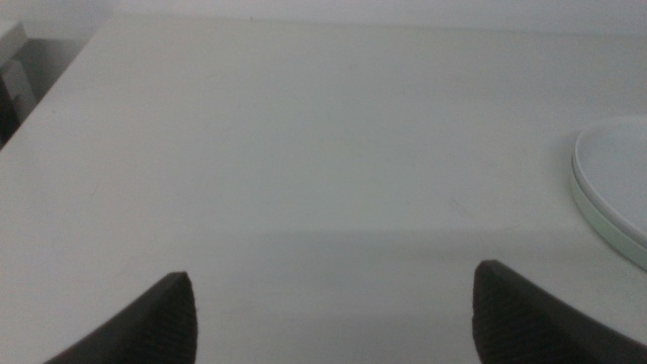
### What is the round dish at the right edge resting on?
The round dish is on the pale tabletop.

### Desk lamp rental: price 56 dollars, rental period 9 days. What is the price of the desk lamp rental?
56 dollars

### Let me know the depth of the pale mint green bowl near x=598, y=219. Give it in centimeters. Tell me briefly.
Looks like 30.8 cm.

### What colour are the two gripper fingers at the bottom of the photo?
Black

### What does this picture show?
A mostly bare, pale tabletop seen from a gripper camera, with two dark fingers at the bottom and a round, pale greenish dish partly in view at the right edge.

